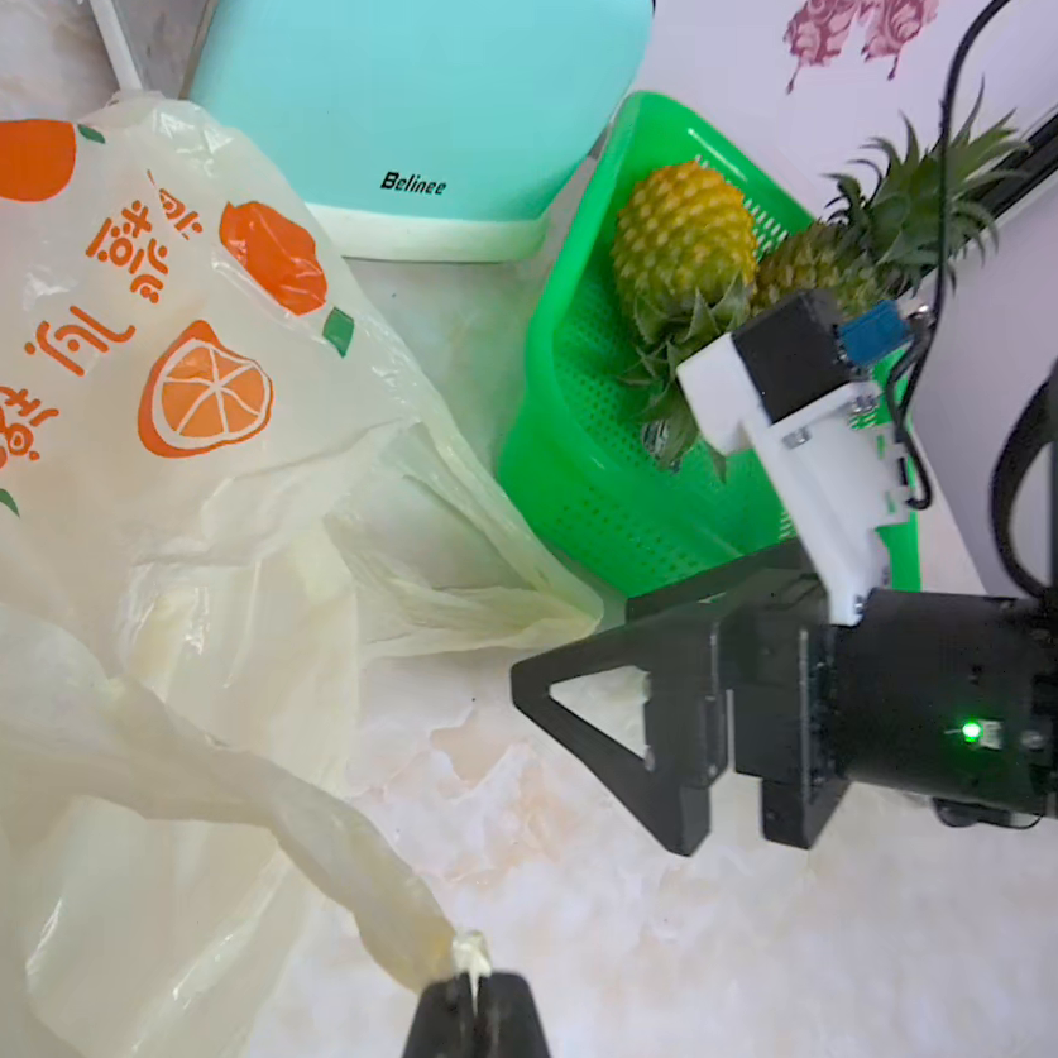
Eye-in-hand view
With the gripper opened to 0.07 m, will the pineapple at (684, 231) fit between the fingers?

nope

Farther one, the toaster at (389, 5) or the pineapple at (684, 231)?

I think the pineapple.

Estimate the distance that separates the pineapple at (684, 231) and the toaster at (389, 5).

About 0.259 m, straight-line.

